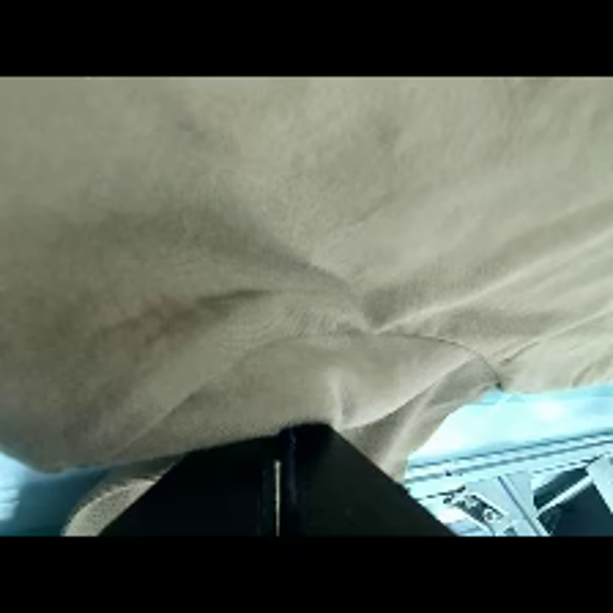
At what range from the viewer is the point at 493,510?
1.289ft

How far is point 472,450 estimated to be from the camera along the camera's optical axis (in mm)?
367

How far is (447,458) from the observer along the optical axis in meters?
0.36

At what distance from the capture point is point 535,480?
0.50 m

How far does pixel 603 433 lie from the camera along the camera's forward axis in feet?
1.61

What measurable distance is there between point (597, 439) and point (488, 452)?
149 mm

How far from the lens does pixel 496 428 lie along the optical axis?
1.159 feet

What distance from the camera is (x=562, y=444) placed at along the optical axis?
0.45m

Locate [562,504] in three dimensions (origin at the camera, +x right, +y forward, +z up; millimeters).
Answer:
(257, 610, -174)

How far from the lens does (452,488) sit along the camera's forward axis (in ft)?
1.28

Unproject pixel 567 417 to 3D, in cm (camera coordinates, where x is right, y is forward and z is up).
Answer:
(17.3, 40.4, -6.1)

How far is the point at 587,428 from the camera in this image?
0.46 m

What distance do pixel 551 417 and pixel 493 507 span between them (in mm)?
64

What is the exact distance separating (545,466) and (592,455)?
2.86 inches

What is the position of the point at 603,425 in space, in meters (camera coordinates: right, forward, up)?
(0.227, 0.470, -0.077)
